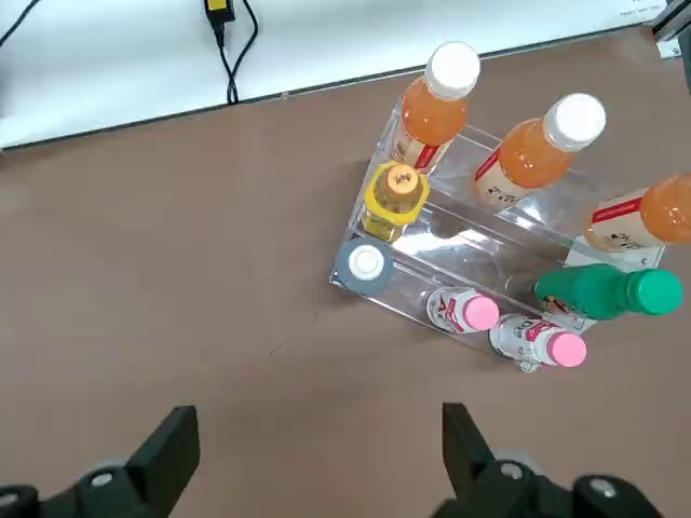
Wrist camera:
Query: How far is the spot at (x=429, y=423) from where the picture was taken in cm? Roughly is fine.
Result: 67 centimetres
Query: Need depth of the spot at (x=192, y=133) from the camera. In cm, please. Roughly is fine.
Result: 71 centimetres
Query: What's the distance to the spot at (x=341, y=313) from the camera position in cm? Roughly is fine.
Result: 68 centimetres
